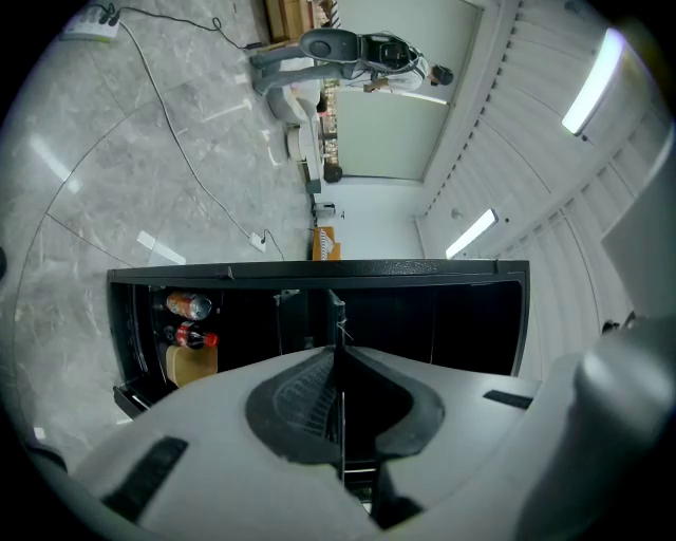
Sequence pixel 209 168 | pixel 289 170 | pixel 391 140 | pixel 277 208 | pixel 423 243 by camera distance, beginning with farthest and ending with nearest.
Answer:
pixel 423 243
pixel 391 140
pixel 289 170
pixel 277 208
pixel 209 168

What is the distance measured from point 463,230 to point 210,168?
3.34 meters

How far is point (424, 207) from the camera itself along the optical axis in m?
3.51

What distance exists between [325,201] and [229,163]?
288.5 centimetres

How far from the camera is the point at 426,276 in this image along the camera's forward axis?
17.6cm

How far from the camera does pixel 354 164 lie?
283.1 centimetres

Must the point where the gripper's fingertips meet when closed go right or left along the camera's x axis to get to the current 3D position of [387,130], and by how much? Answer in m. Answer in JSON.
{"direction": "right", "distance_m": 0.824}

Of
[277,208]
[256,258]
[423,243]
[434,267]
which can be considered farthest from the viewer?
[423,243]

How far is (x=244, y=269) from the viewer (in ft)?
0.61

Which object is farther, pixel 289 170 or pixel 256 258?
pixel 289 170

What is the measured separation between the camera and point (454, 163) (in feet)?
7.35

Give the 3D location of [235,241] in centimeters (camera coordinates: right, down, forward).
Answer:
(-66.2, -18.4, 92.6)

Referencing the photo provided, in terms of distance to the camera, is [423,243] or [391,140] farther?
[423,243]

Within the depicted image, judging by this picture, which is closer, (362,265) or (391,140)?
(362,265)

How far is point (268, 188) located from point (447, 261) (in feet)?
5.41

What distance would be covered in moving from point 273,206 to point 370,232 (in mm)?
2607

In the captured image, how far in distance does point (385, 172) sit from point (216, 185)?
3224 mm

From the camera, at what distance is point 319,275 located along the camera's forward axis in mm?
181

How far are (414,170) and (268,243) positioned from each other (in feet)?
10.59

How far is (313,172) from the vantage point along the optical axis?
273.7cm

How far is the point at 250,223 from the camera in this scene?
1112mm

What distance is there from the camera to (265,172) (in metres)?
1.30

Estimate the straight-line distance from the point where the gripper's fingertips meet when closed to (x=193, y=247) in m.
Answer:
0.85

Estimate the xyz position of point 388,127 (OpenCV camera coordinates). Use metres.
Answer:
(0.839, -2.356, 2.054)

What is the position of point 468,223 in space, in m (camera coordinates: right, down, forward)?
(2.187, -0.775, 2.176)

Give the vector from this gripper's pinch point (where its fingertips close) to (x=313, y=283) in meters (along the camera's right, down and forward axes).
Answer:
(-0.035, -0.038, 0.070)
